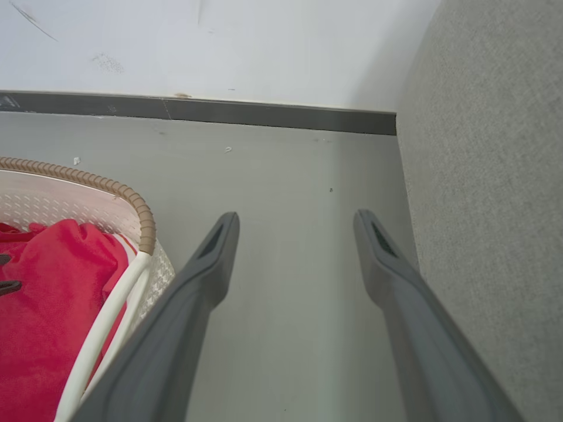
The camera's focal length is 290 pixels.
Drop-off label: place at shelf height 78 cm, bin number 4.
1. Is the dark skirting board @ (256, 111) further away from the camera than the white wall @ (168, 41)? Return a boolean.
true
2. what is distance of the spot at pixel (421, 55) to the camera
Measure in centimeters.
29.2 cm.
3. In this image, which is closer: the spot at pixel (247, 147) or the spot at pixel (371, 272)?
I'd say the spot at pixel (371, 272).
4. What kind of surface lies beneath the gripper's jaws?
A smooth grey floor
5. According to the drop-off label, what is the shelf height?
78 cm
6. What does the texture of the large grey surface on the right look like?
Woven, speckled fabric
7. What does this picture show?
A two-jawed gripper reaches over a grey floor near a white wall, with a basket of red fabric on the left and a grey fabric-like surface on the right.
